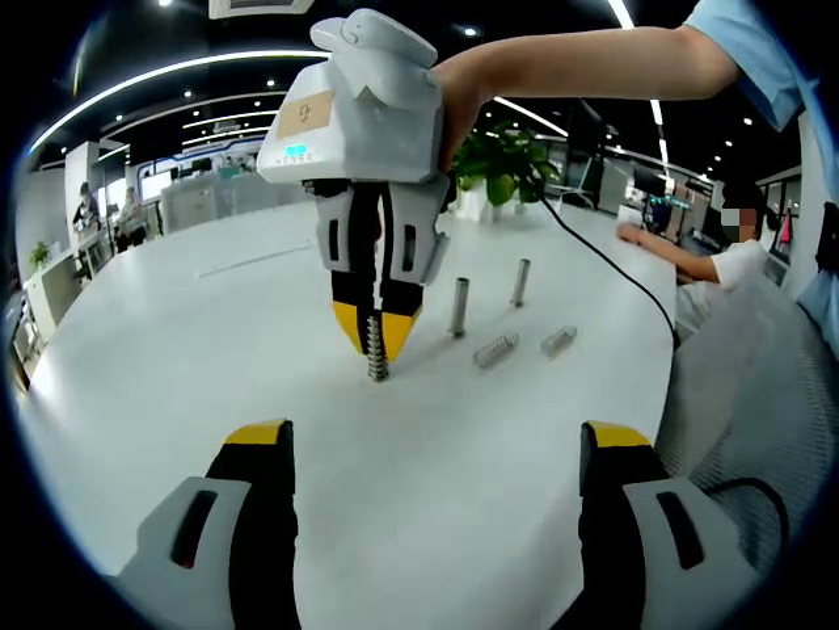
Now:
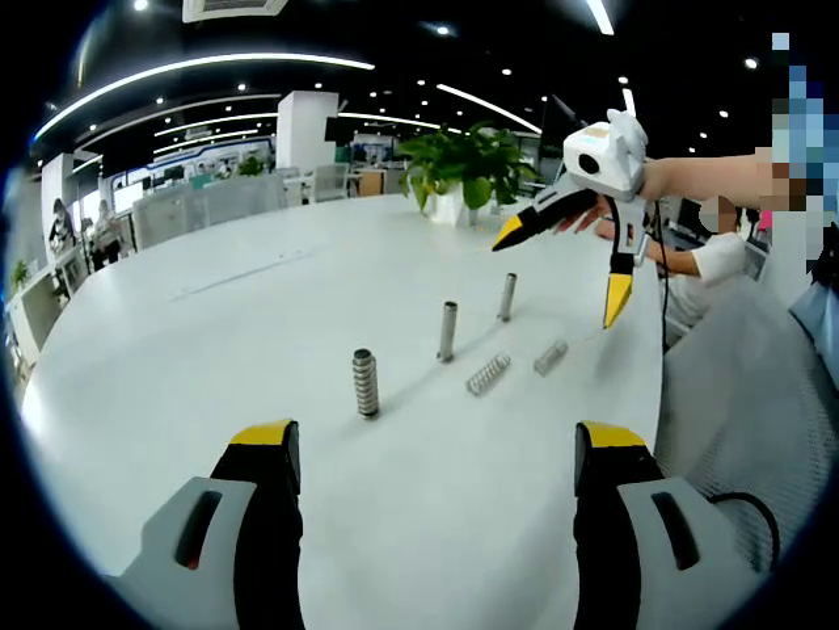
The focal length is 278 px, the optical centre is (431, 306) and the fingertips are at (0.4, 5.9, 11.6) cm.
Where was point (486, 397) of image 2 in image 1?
[493, 371]
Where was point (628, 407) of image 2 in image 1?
[633, 393]
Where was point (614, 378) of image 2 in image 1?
[621, 364]
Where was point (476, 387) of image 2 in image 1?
[483, 361]
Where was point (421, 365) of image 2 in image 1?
[432, 339]
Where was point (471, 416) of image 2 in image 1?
[477, 390]
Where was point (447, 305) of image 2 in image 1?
[460, 280]
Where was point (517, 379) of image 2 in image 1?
[523, 357]
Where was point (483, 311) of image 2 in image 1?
[496, 296]
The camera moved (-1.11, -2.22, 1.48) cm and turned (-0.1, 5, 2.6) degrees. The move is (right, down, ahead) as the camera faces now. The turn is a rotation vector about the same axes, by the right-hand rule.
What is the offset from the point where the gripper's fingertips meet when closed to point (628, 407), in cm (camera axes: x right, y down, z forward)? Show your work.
Same point in image 1: (633, 393)
Lens distortion: too large to triangulate
Depth: about 19.9 cm
Right of the camera: about 18.4 cm
Down from the camera: about 9.5 cm
From the fingertips = (right, down, depth) - fingertips = (18.4, 9.5, 19.9) - (0.4, 5.9, 11.6) = (18.0, 3.6, 8.3) cm
Between the fingers? no
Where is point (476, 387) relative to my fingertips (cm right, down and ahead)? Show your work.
Same point in image 1: (483, 361)
Lens distortion: too large to triangulate
Depth: about 22.0 cm
Right of the camera: about 3.7 cm
Down from the camera: about 6.7 cm
From the fingertips = (right, down, depth) - fingertips = (3.7, 6.7, 22.0) - (0.4, 5.9, 11.6) = (3.3, 0.8, 10.4) cm
Between the fingers? no
